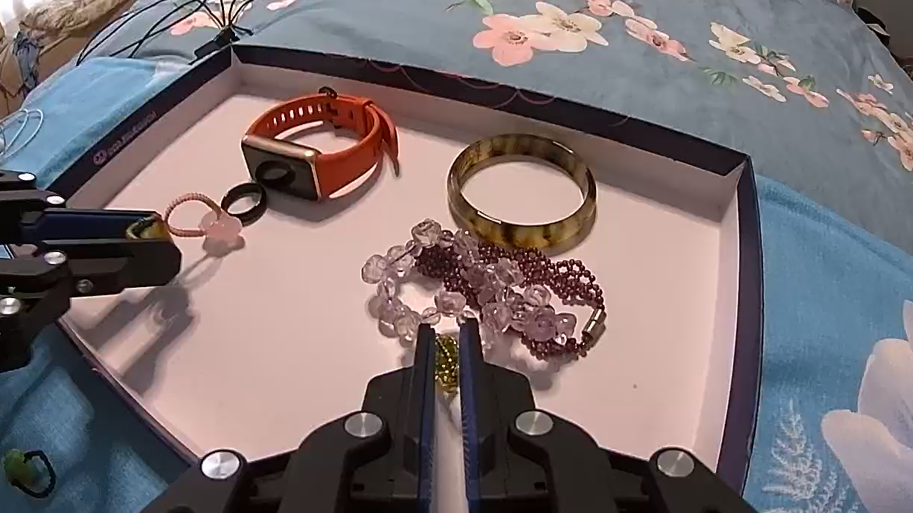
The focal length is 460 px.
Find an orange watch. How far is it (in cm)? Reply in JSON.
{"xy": [302, 171], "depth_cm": 18.2}
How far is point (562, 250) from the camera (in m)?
0.17
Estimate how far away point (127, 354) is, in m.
0.14
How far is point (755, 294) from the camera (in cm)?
12.1
